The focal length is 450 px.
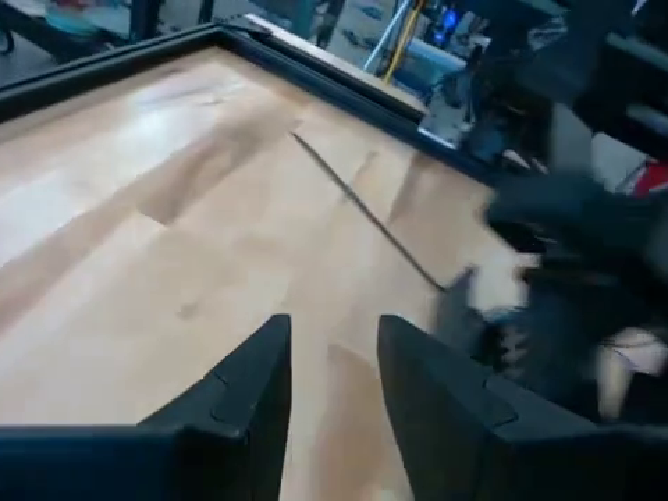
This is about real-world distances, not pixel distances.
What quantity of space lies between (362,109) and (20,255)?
423mm

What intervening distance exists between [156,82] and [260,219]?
0.203 meters

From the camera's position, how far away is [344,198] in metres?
0.412

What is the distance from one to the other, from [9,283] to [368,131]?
0.412 meters

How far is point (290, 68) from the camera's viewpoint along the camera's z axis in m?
0.555

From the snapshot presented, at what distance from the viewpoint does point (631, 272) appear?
20.9 cm

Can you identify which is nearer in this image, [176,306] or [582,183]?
[582,183]

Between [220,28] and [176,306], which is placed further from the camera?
[220,28]

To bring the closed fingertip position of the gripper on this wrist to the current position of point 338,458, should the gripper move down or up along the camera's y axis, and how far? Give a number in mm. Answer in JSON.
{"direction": "down", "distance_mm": 87}

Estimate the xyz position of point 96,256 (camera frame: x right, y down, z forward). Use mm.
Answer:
(-142, 4, 257)

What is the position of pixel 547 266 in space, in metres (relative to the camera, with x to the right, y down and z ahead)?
(0.108, 0.008, 0.239)

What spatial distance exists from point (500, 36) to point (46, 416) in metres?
0.635

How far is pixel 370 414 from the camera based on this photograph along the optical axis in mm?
260

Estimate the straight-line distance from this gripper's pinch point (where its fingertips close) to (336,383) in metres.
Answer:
0.165

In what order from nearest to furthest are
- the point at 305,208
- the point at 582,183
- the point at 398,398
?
the point at 398,398 < the point at 582,183 < the point at 305,208

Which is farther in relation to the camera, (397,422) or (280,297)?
(280,297)

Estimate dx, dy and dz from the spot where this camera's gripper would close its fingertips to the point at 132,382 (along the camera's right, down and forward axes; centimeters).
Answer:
(-10.0, 4.5, 10.4)

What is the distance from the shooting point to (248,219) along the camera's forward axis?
1.108ft

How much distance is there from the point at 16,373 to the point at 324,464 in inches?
6.06

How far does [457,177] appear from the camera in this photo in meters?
0.541

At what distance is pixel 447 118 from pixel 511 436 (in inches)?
22.72

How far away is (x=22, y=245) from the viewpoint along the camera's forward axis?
0.242m

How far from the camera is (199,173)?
13.97 inches

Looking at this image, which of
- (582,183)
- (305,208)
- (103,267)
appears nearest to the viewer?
(582,183)

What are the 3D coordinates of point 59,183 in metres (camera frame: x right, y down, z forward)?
(-0.184, -0.045, 0.286)

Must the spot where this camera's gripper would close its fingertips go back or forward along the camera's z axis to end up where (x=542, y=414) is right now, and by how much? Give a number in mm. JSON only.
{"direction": "back", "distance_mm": 47}

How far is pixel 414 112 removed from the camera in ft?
1.931
